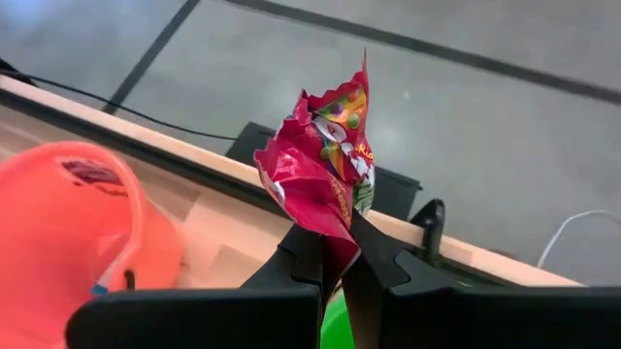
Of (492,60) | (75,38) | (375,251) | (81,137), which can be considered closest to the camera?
(375,251)

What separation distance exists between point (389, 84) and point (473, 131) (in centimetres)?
41.1

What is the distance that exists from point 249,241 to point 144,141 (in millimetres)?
189

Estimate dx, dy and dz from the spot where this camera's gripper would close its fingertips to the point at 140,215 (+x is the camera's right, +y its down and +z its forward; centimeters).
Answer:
(-13.6, 1.4, 12.5)

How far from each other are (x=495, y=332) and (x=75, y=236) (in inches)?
15.71

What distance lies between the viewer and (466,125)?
51.98 inches

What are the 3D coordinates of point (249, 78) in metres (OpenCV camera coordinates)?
(-0.279, -0.447, 1.511)

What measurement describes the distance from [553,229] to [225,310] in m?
1.434

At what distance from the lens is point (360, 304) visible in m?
0.075

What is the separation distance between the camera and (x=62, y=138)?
1.418ft

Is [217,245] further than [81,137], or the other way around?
[81,137]

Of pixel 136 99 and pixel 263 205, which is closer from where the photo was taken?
pixel 263 205

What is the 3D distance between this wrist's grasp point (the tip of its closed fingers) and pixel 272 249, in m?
0.254

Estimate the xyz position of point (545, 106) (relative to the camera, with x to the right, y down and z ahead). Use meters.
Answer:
(1.002, -0.276, 1.320)

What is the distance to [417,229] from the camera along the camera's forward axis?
0.332 m

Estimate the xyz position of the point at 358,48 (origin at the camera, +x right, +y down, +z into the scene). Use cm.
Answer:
(24.2, -59.3, 152.4)

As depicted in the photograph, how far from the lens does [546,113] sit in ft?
4.284

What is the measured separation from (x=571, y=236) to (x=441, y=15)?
3.716 ft

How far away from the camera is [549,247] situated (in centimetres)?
111.2

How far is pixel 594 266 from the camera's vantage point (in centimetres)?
108.0

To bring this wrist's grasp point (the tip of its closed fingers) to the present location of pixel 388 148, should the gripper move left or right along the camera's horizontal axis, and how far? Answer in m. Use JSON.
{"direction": "right", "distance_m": 0.322}

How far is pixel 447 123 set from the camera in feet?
4.363

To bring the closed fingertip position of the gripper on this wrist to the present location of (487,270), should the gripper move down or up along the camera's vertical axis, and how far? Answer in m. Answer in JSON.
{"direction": "down", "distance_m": 0.078}

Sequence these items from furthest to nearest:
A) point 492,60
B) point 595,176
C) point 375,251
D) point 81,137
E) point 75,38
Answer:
point 75,38, point 492,60, point 595,176, point 81,137, point 375,251

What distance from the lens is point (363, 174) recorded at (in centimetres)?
9.6

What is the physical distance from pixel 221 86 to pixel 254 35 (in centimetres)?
34.4
